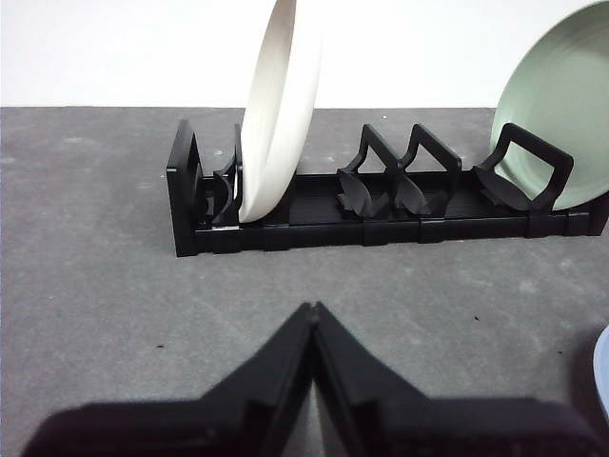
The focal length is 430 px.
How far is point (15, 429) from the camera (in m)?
0.222
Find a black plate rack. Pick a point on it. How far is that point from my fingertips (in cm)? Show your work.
Where the fingertips would meet: pixel (315, 332), depth ≈ 12.3 cm
Black plate rack: pixel (396, 205), depth ≈ 42.3 cm
Forward = object depth - fingertip depth = 42.3 - 12.3 = 30.0 cm
Right of the fingertips ≈ 8.2 cm
Down from the fingertips ≈ -5.3 cm
Total distance = sqrt(forward^2 + right^2 + down^2) = sqrt(30.0^2 + 8.2^2 + (-5.3)^2) = 31.5 cm
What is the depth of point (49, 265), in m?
0.338
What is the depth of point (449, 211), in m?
0.439
